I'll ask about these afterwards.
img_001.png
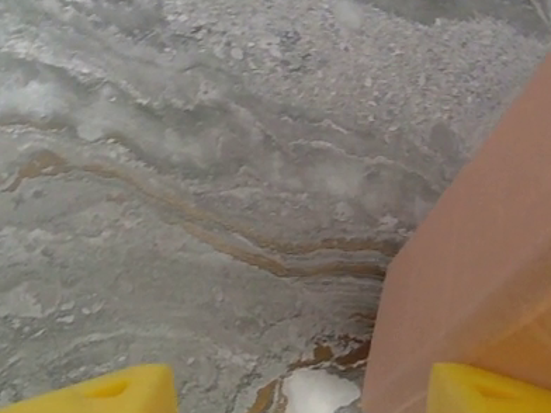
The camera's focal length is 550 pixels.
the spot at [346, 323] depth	6.0 in
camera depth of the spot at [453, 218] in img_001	4.6 in
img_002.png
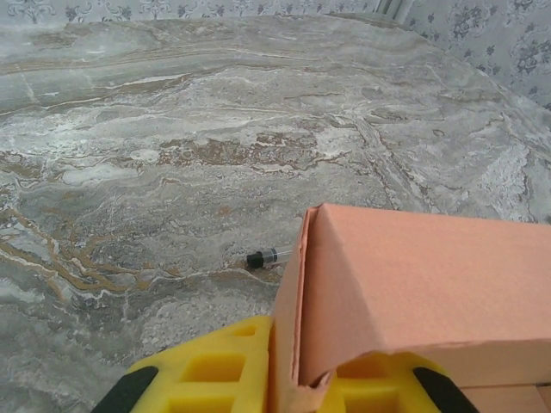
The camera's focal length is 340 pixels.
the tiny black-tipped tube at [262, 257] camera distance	7.0 in
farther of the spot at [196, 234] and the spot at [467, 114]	the spot at [467, 114]
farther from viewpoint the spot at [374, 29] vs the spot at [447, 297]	the spot at [374, 29]
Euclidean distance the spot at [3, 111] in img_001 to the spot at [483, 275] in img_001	4.6 in
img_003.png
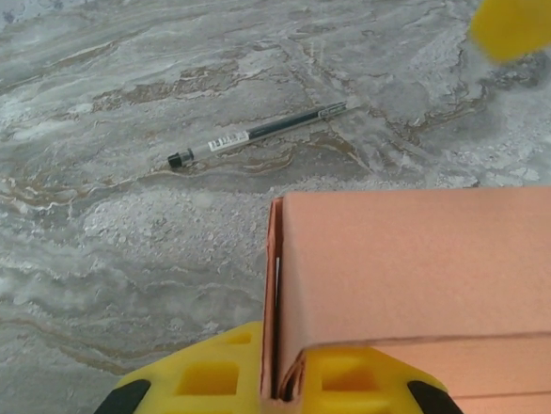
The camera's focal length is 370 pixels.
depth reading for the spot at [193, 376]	2.8 in
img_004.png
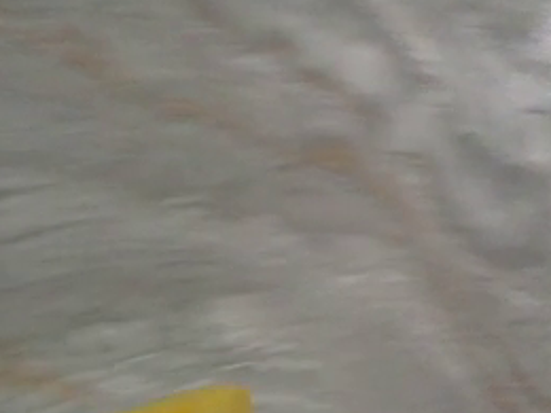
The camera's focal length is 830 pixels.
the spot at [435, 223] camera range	6.4 in
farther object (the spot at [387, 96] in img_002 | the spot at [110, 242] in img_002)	the spot at [387, 96] in img_002
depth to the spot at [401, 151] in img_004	6.3 in
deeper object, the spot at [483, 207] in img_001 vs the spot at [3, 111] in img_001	the spot at [3, 111] in img_001
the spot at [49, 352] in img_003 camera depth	6.0 in
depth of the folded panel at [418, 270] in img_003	2.2 in
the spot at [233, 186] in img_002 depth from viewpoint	8.5 in
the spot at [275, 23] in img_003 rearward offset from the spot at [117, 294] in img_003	7.9 in
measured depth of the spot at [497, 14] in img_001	8.7 in
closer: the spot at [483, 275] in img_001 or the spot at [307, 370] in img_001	the spot at [483, 275] in img_001
